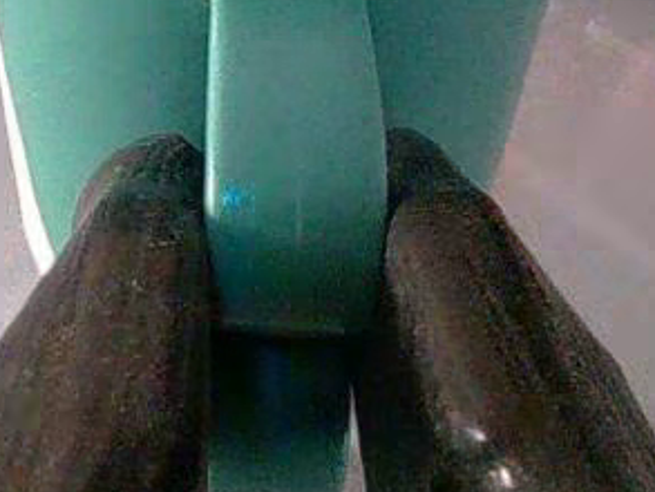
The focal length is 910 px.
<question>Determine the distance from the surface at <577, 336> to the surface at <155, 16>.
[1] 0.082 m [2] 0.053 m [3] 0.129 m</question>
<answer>[2]</answer>
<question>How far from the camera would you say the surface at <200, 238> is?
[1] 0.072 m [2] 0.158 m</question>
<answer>[1]</answer>
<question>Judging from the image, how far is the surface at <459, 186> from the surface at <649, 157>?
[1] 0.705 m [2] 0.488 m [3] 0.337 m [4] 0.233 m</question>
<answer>[4]</answer>
